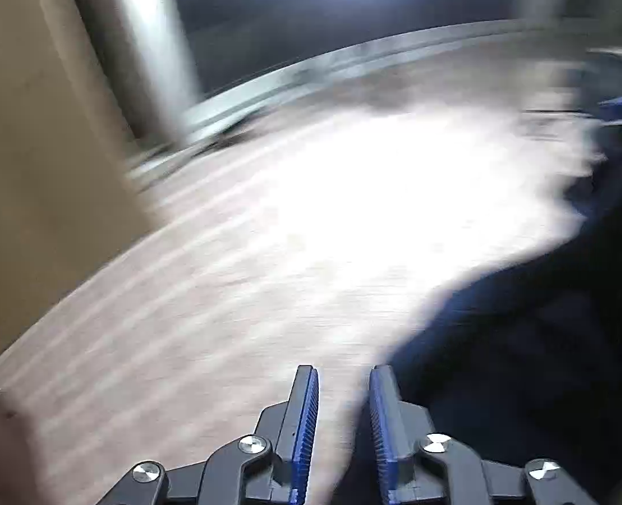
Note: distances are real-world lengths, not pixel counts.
How far off is pixel (x=250, y=34) from pixel (x=412, y=232)? No need to be exact.
Answer:
approx. 36 cm
How far off is pixel (x=117, y=455) from pixel (x=95, y=140)? No need to be exact.
Answer:
approx. 27 cm
How far off is pixel (x=134, y=120) from pixel (x=464, y=37)? No need to be exact.
Answer:
approx. 62 cm
between pixel (x=117, y=455) and pixel (x=134, y=120) which is further from camera
Answer:
pixel (x=134, y=120)
Please report the distance between the lens and pixel (x=250, y=34). No need to be exact.
Answer:
approx. 43 cm
Is the separation between pixel (x=412, y=232) and the camera under 60 cm?
Answer:
yes
Tell me if pixel (x=464, y=37) is beyond 40 cm from the camera.
Answer:
yes
